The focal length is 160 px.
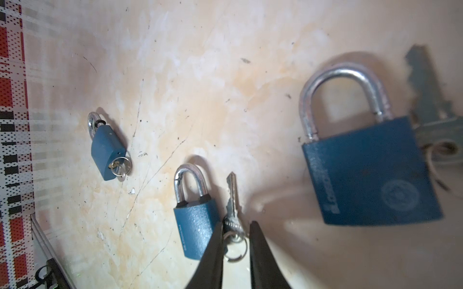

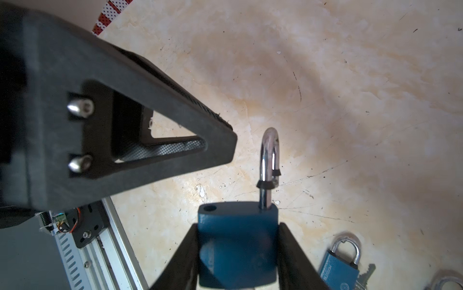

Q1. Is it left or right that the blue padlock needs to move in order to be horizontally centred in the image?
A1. Left.

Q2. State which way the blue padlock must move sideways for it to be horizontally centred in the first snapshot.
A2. Right.

